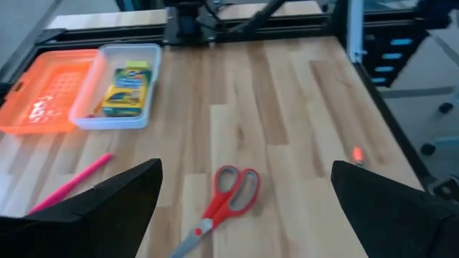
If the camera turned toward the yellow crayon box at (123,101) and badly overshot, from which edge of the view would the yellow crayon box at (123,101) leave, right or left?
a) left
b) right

b

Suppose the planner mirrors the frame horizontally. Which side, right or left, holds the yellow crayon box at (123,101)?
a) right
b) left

a

